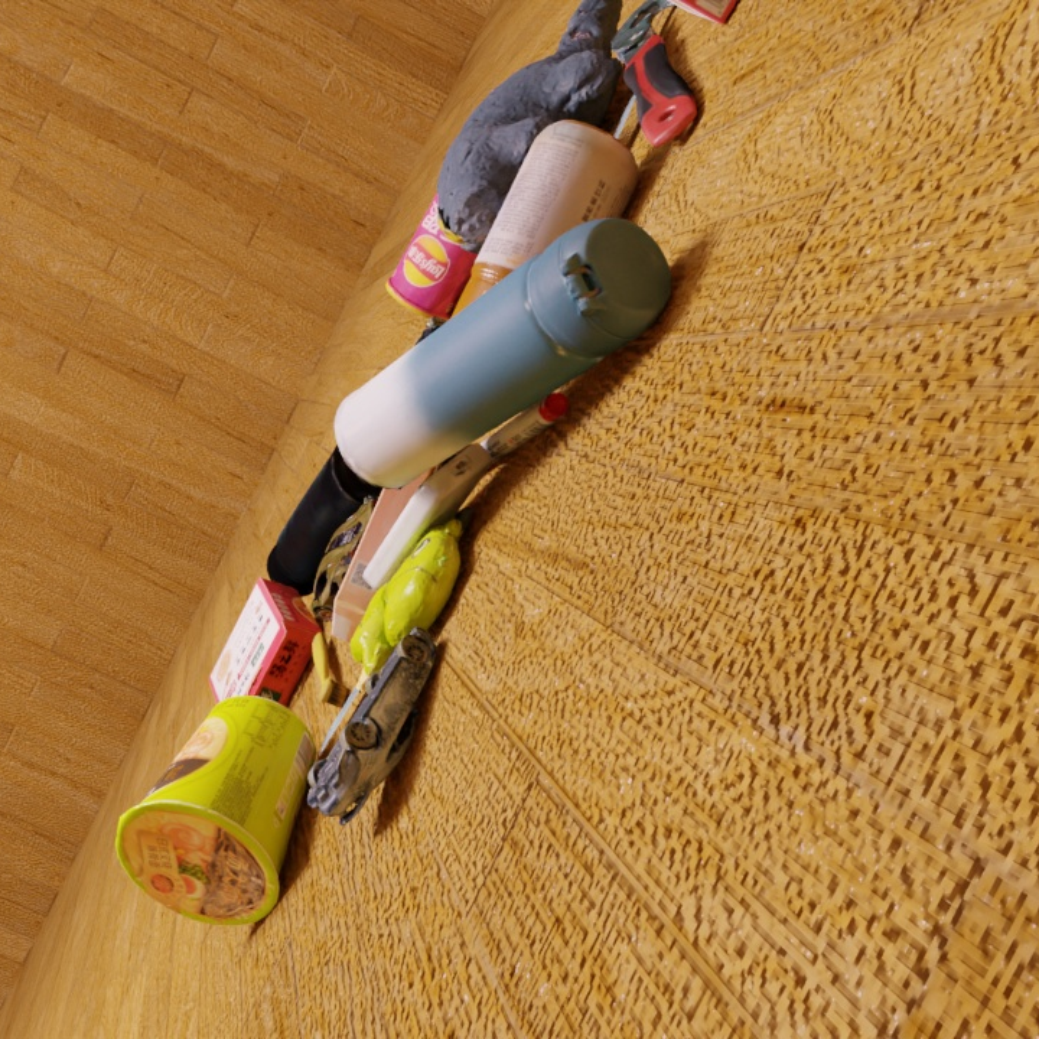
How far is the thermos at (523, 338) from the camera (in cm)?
69.9
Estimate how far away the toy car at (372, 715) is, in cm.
71.5
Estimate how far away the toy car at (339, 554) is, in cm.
105.9
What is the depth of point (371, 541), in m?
0.924
